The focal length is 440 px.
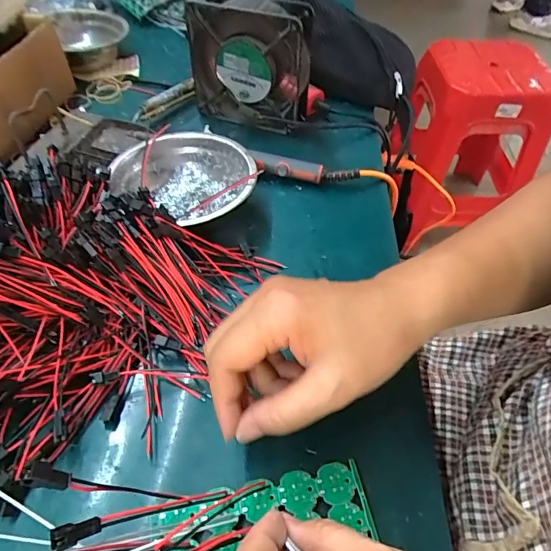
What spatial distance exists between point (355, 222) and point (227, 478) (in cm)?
24.7

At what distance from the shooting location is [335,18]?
48.6cm

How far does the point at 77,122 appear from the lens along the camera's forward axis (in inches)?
17.53

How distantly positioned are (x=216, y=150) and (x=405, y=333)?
0.267 meters

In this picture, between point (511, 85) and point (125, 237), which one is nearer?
point (125, 237)

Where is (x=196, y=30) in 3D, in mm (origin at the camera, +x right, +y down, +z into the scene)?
(-76, -235, 424)

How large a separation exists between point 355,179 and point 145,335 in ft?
0.822

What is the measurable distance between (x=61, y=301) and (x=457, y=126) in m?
1.053

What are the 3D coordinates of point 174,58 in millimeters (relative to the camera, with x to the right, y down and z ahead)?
(-139, -297, 604)

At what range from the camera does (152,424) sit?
0.924 feet

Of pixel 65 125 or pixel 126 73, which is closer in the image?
pixel 65 125

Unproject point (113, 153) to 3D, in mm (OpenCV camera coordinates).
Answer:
(-161, -121, 438)

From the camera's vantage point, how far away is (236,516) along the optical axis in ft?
0.800

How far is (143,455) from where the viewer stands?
0.886ft

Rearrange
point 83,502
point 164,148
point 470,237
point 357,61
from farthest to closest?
point 357,61, point 164,148, point 470,237, point 83,502

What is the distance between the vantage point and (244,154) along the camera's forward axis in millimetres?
398

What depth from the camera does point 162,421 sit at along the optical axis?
0.284 m

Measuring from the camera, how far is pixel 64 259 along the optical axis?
0.965 feet

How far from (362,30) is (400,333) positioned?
0.399 metres

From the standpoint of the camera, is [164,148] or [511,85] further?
[511,85]

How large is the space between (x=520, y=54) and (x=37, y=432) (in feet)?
4.461

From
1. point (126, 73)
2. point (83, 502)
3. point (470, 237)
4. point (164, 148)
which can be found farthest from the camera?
point (126, 73)

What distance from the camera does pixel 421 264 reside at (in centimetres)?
27.4
